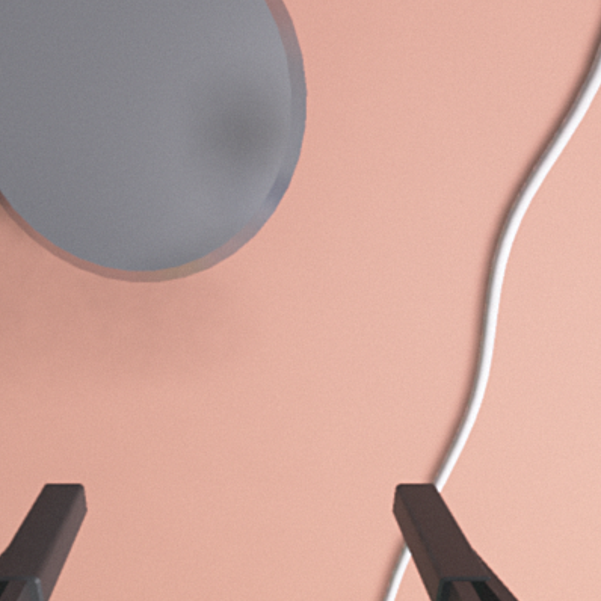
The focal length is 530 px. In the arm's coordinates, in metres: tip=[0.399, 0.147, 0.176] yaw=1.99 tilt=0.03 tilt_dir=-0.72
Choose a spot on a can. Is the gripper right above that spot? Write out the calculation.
Can: at (133, 107)
Where the gripper would land: (245, 366)
Gap right in the image: about -0.026 m
Gap up in the image: about 0.080 m
Image right, in the arm's axes = (cos(yaw), sin(yaw)) = (cos(1.99), sin(1.99)) = (-0.407, 0.913)
Image up, in the arm's axes = (-sin(yaw), cos(yaw)) = (-0.913, -0.407)
Move = gap right * image right + gap up * image up = -0.026 * (-0.407, 0.913) + 0.080 * (-0.913, -0.407) = (-0.062, -0.056) m
Goal = tip + move = (0.399, 0.147) + (-0.062, -0.056) = (0.337, 0.091) m
Length of the move = sqrt((-0.062)^2 + (-0.056)^2) = 0.084 m
Lined up (within 0.02 m)? 0.084 >= 0.02, so no
